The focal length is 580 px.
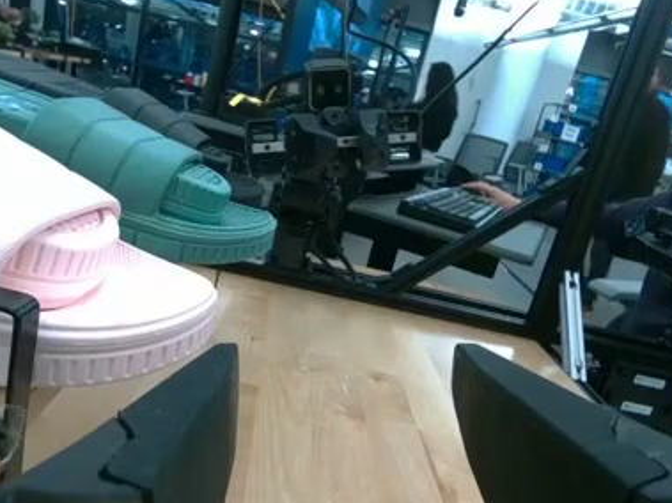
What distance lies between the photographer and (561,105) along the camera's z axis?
13.671ft

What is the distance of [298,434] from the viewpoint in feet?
1.43

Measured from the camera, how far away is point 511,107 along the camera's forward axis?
4316 mm

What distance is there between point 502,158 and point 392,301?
3867mm

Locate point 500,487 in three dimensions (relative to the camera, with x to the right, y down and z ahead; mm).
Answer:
(25, 36, 88)

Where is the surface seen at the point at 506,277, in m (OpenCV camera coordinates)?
(0.283, 0.044, 0.977)

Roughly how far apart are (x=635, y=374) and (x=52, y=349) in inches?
32.87

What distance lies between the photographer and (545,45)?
4.19 m

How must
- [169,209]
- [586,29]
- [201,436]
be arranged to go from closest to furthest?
1. [201,436]
2. [169,209]
3. [586,29]

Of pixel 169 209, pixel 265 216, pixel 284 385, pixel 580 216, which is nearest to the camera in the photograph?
pixel 169 209

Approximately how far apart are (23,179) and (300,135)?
0.42 metres

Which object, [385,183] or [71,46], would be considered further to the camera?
[71,46]

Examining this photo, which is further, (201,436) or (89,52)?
(89,52)

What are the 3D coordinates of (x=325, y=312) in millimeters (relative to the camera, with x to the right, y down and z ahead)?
(-14, 74, 691)

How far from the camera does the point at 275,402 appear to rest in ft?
1.54

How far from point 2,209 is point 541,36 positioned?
4.56 meters

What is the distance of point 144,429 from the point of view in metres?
0.07

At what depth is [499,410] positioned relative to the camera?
0.09 m

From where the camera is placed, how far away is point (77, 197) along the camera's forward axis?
0.18m

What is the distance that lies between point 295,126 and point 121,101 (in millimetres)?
217

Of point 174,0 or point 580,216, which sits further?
point 174,0

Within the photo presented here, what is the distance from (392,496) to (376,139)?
354 millimetres

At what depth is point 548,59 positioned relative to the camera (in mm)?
4175
